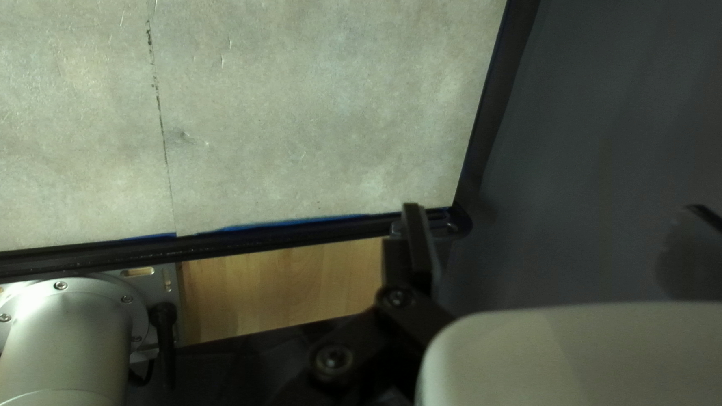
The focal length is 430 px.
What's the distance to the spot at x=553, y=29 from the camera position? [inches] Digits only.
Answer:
16.4
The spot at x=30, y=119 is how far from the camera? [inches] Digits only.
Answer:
12.7
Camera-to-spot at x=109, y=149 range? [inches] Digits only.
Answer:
13.9
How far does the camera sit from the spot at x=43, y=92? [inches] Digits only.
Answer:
12.5
